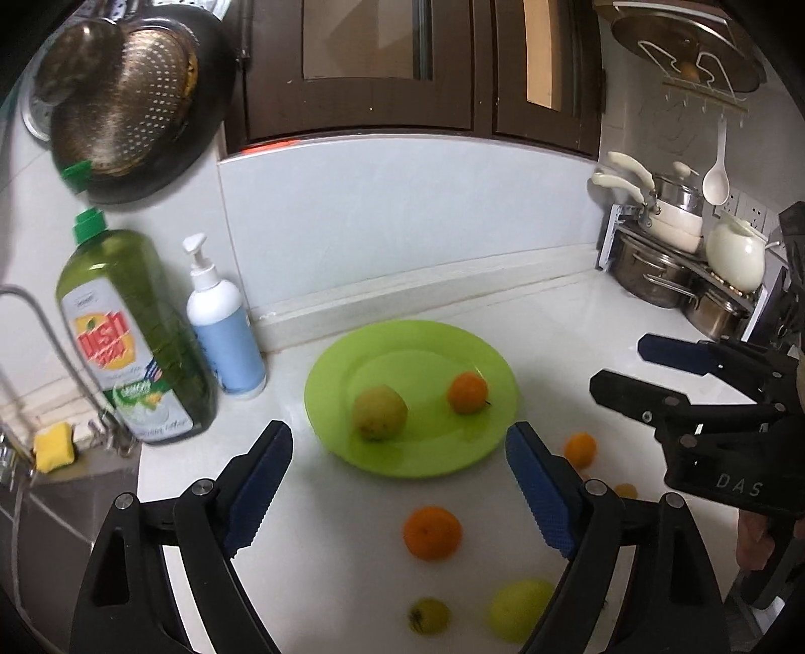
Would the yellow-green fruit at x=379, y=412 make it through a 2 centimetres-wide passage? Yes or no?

No.

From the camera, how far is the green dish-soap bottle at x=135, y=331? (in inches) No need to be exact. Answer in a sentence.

Seen from the camera, the green dish-soap bottle at x=135, y=331 lies at a depth of 7 inches.

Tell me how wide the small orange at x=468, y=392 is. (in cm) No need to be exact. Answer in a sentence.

From the image, the width of the small orange at x=468, y=392 is estimated at 4 centimetres.

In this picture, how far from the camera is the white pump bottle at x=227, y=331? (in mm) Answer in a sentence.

The distance between the lens and the white pump bottle at x=227, y=331 is 259 millimetres.

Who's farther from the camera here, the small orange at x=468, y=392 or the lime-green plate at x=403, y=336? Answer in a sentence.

Between the small orange at x=468, y=392 and the lime-green plate at x=403, y=336, the greater distance from the camera belongs to the lime-green plate.

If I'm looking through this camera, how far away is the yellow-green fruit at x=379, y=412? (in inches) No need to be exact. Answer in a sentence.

The yellow-green fruit at x=379, y=412 lies at roughly 10 inches from the camera.

